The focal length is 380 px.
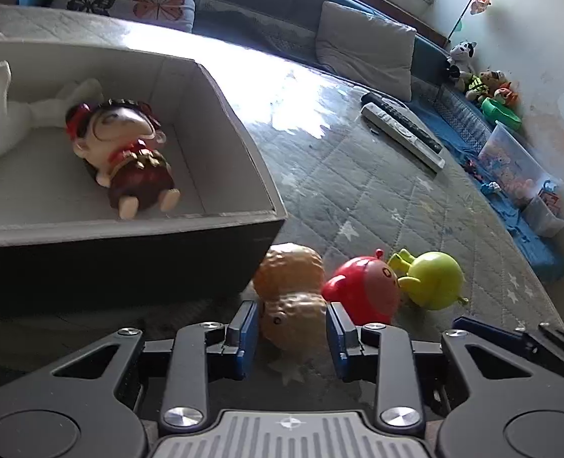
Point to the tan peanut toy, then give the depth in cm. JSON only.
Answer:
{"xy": [292, 294], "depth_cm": 21.5}

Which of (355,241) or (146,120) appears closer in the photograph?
(146,120)

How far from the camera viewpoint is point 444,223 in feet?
1.44

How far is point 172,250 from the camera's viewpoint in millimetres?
169

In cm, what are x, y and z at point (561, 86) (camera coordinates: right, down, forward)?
(158.8, -80.7, 156.7)

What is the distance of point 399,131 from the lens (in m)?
0.55

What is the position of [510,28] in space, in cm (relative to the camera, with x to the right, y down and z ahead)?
(147.6, -129.7, 183.0)

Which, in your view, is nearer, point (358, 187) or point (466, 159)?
point (358, 187)

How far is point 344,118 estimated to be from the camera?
52.0 centimetres

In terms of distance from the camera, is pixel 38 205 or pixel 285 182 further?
pixel 285 182

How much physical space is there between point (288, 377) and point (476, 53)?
2.63m

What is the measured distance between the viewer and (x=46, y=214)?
0.20 meters

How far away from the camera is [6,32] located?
32.1 centimetres

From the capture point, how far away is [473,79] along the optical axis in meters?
2.05

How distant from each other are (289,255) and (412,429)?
16.8cm

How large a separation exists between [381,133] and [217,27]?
4.286 feet

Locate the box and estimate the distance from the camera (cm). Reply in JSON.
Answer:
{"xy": [234, 219], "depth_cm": 18.0}

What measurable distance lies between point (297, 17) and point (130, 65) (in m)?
1.75

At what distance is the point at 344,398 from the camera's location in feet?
0.71
